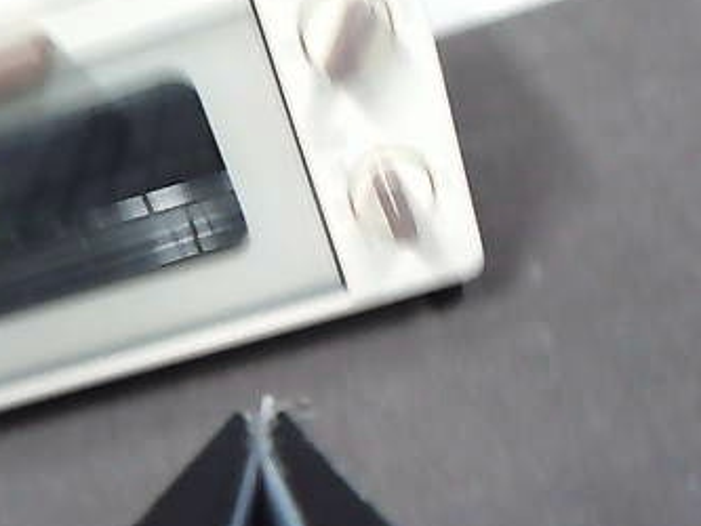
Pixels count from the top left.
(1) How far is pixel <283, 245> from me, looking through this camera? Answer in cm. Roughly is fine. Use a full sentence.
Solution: From the lens, pixel <283, 245> is about 43 cm away.
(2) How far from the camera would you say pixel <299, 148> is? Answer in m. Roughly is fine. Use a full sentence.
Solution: The distance from the camera to pixel <299, 148> is 0.40 m.
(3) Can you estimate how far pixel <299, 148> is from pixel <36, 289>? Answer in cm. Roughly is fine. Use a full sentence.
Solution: In the real scene, pixel <36, 289> and pixel <299, 148> are separated by 14 cm, point to point.
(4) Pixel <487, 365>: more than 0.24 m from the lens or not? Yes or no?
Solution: Yes.
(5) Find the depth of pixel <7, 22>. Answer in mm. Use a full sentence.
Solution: From the viewpoint of this photo, pixel <7, 22> is 356 mm away.
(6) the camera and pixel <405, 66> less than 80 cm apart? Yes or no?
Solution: Yes.
